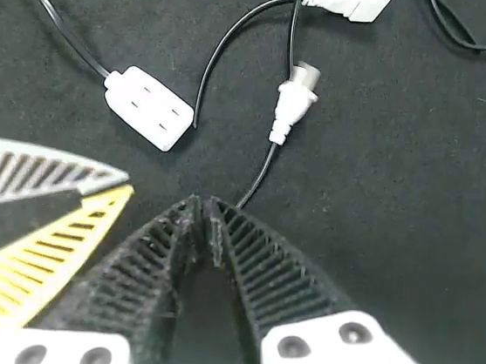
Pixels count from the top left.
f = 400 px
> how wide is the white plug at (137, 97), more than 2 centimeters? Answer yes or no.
yes
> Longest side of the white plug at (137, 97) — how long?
5.8 centimeters.
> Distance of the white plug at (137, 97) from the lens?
It's about 24.2 centimeters away.
